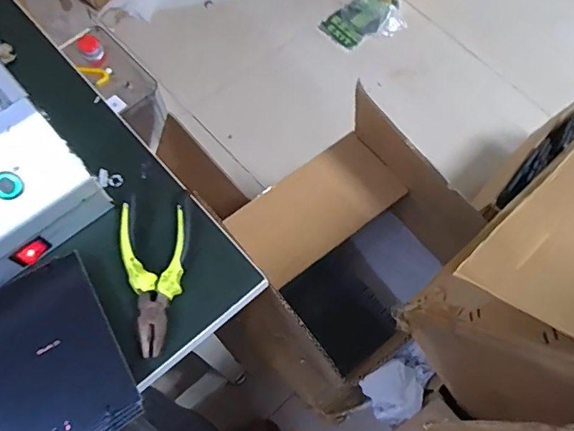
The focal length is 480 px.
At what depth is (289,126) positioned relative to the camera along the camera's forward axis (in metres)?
1.44

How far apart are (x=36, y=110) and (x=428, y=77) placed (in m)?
1.49

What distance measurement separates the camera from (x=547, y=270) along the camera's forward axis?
0.37m

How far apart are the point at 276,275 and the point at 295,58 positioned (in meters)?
0.95

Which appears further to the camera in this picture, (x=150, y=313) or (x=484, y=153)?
(x=484, y=153)

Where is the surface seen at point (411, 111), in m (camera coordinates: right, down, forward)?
(0.380, -0.313, 1.474)

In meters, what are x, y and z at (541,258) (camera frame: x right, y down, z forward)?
(0.205, 0.035, 0.377)

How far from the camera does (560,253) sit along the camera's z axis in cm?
37.4

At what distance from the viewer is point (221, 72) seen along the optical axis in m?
1.56

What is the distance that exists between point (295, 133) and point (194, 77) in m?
0.39

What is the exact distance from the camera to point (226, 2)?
166.4cm

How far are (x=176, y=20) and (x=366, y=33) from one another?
62.1 centimetres

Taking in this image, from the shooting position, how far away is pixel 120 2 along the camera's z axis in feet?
5.25

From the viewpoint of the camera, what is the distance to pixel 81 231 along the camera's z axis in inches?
18.46

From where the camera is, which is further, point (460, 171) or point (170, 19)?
point (170, 19)

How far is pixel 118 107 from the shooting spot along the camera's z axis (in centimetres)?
107.5

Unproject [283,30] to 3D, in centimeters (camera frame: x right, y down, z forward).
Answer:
(-0.9, -58.3, 158.1)

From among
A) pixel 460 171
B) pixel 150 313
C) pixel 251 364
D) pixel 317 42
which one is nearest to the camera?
pixel 150 313

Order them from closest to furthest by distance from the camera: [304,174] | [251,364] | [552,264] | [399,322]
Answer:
[552,264] → [399,322] → [304,174] → [251,364]

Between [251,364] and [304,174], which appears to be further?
[251,364]

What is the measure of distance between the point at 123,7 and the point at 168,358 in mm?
1486

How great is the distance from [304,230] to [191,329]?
1.382 feet

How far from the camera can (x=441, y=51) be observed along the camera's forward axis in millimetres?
1666
